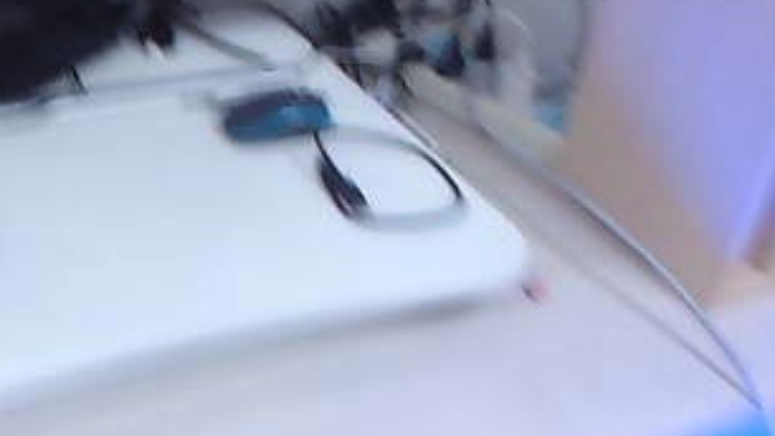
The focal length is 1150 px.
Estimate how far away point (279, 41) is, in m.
1.162
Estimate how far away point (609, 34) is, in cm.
98.0
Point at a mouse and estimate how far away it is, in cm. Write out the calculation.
Position in the image: (279, 115)
Opposite edges: (221, 125), (326, 105)
Span in the image = sqrt((326 - 221)^2 + (125 - 105)^2) = 107 px
True span ≈ 9.2 cm
Distance = focal length * true span / span in the image = 1150 * 9.2 / 107 = 98.9 cm
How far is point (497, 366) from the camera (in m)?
0.853
